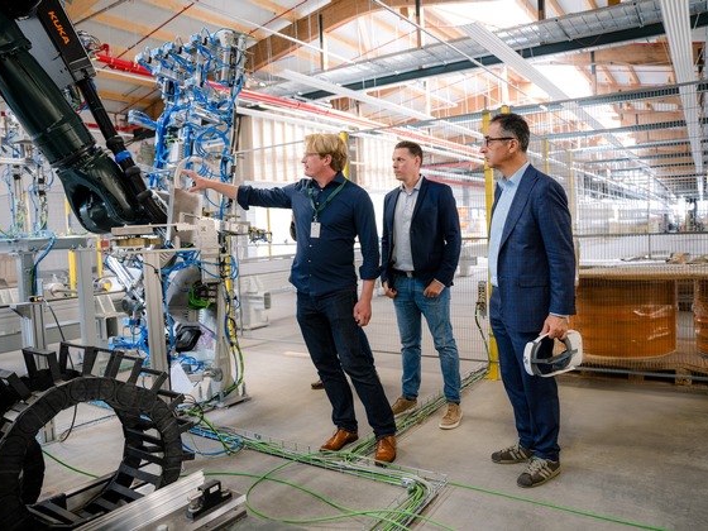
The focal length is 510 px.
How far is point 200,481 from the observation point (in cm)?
203

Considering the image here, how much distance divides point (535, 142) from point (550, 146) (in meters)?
0.14

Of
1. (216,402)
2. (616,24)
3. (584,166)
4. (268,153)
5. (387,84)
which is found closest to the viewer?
(216,402)

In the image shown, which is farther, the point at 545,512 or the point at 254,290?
the point at 254,290

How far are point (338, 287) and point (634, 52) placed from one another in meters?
7.25

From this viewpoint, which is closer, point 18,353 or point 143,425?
point 143,425

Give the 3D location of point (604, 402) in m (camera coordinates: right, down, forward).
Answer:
(1.70, 0.93, 3.40)

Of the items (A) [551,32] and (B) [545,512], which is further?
(A) [551,32]

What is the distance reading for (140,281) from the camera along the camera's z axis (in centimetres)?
349

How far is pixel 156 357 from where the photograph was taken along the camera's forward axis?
2641 mm

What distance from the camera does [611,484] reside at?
7.51ft

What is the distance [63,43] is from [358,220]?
168cm

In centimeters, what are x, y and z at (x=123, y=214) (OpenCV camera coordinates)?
(-120, -27, 268)

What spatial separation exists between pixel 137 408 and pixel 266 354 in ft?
11.0

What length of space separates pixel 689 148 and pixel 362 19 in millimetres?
5141

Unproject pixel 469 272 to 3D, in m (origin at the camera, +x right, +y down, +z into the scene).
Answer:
(1.25, 0.08, 5.48)

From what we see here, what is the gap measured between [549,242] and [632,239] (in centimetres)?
206

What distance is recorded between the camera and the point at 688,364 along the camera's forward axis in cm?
364

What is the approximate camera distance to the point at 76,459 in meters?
2.88

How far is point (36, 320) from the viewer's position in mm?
3075

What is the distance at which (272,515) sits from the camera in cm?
218

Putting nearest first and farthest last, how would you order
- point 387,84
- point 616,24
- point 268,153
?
point 616,24, point 387,84, point 268,153

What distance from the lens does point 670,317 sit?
149 inches
